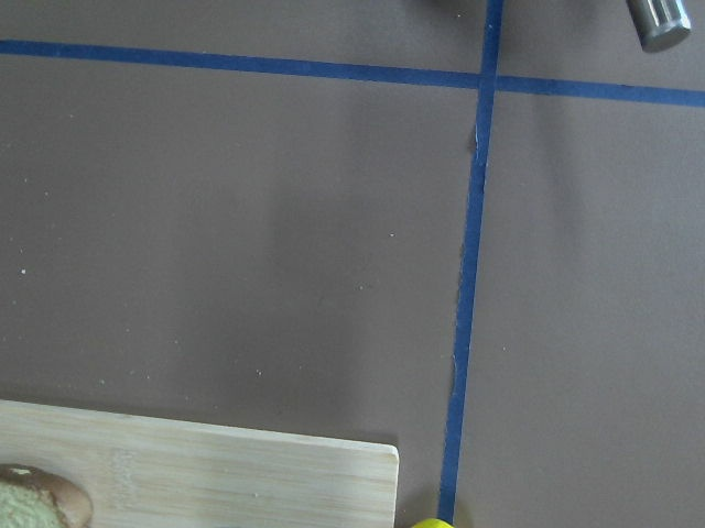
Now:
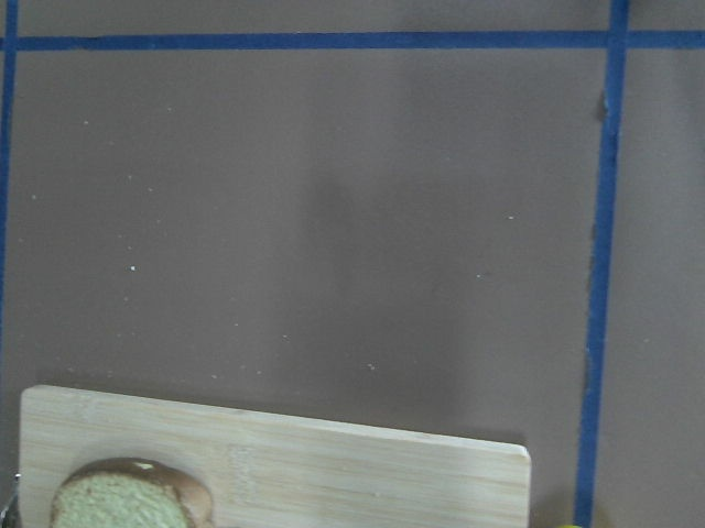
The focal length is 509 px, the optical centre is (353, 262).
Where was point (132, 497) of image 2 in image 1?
[5, 504]
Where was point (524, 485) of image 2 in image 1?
[393, 482]
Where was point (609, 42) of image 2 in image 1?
[480, 84]
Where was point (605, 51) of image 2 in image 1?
[476, 91]
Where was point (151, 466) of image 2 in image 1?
[28, 472]
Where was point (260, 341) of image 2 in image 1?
[150, 346]
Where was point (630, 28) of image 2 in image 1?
[498, 72]
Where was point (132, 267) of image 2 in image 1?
[23, 271]
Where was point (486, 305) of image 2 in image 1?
[367, 314]
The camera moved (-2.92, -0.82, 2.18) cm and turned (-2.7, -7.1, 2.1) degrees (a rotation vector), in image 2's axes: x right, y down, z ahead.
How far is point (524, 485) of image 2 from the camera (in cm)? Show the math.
In image 1: (393, 482)
Lens distortion: small
Corrected for the turn = (393, 482) rotated by (2.7, 7.1, -2.1) degrees = (464, 455)
Parallax in x = 464 − 524 = -60 px
Pixels from centre = 464 − 353 = 111 px
Depth = (focal length × move right − pixels from centre × move ahead) ÷ parallax = (509 × (-2.92) − 111 × 2.18) ÷ (-60) = (-1486.28 − 241.98) ÷ (-60) = -1728.26 ÷ (-60) = 28.8 cm
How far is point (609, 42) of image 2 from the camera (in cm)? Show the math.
In image 1: (480, 84)
Lens distortion: small
Corrected for the turn = (480, 84) rotated by (2.7, 7.1, -2.1) degrees = (545, 43)
Parallax in x = 545 − 609 = -64 px
Pixels from centre = 545 − 353 = 192 px
Depth = (focal length × move right − pixels from centre × move ahead) ÷ parallax = (509 × (-2.92) − 192 × 2.18) ÷ (-64) = (-1486.28 − 418.56) ÷ (-64) = -1904.84 ÷ (-64) = 29.8 cm
